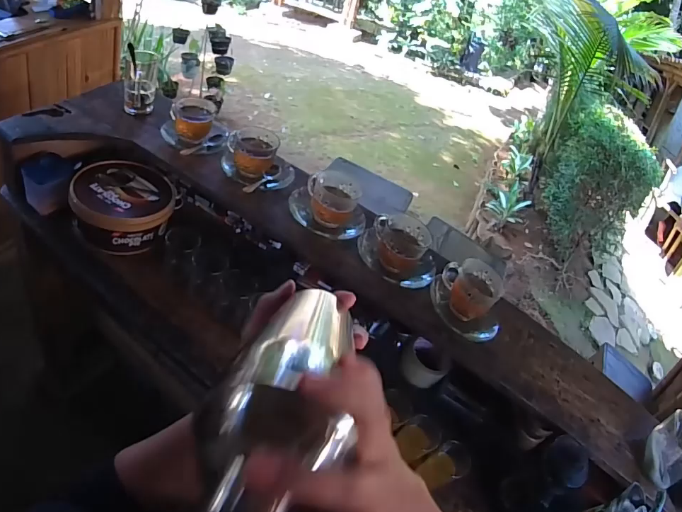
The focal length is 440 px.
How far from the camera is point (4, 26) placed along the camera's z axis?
109.6cm

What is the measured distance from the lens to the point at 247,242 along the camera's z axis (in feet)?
2.82

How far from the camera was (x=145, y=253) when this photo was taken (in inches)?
28.21

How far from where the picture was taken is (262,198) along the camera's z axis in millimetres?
747

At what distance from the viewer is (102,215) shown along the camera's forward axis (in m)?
0.67

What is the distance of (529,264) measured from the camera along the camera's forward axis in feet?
9.83

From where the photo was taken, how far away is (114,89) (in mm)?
896

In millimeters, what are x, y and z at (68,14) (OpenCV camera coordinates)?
(-996, -963, 1259)

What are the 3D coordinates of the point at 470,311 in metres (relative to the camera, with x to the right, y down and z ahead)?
(0.208, 0.086, 0.665)

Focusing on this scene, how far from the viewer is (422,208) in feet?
12.23

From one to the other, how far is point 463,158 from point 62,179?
490.2 cm

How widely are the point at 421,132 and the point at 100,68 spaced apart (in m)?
4.32

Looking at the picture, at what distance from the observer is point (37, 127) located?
2.199ft

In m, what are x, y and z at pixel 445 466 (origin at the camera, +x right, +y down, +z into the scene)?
(0.183, 0.321, 0.616)
